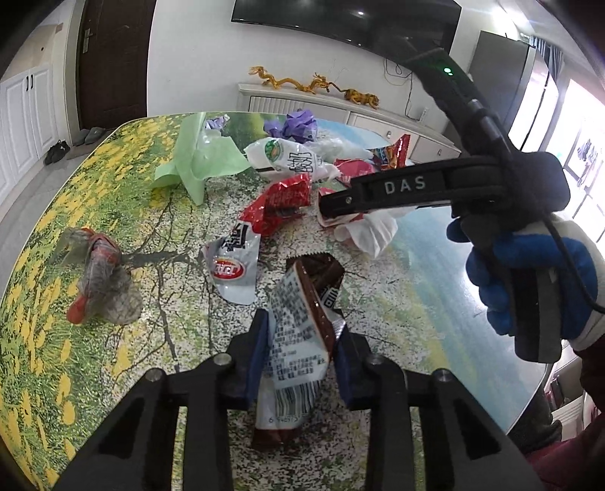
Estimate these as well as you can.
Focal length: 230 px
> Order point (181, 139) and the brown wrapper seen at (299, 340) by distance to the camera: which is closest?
The brown wrapper seen at (299, 340)
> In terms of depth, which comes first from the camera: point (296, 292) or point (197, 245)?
Point (296, 292)
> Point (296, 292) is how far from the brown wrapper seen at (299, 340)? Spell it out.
Two centimetres
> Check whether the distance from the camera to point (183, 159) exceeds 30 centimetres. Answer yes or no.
No
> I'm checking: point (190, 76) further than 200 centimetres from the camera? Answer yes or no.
No
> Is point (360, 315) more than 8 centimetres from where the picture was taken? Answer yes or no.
Yes
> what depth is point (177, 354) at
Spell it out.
Eleven centimetres
